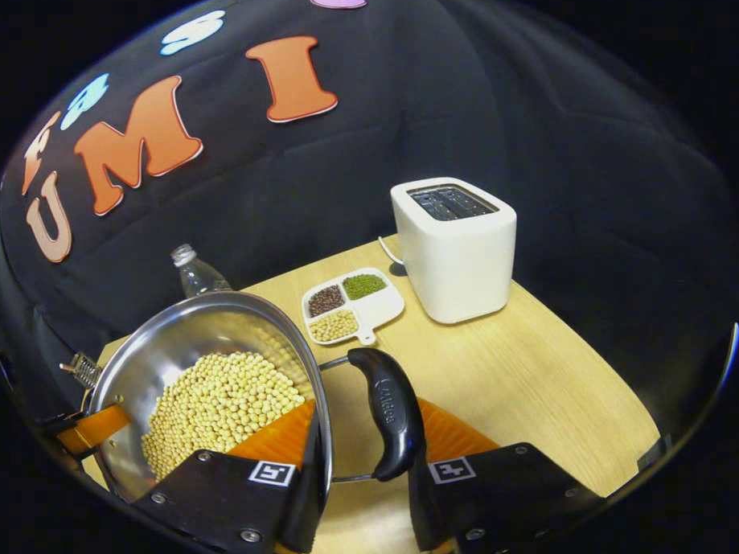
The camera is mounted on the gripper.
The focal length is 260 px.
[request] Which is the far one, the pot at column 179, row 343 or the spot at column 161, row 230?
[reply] the spot at column 161, row 230
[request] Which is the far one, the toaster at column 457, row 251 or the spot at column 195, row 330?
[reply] the toaster at column 457, row 251
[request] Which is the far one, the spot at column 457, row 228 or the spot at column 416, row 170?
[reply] the spot at column 416, row 170
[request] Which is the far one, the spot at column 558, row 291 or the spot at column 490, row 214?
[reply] the spot at column 558, row 291
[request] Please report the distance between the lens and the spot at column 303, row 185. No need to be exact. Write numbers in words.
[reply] five hundred twenty millimetres
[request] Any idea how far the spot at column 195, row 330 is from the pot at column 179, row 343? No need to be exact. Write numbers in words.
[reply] twenty-eight millimetres
